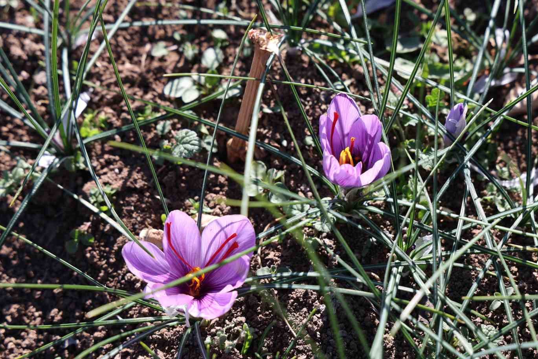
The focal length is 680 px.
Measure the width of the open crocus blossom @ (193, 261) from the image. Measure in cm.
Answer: 5.5
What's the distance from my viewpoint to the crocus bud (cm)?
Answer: 35.8
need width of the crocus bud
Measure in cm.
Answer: 1.1
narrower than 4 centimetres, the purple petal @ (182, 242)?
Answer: Yes
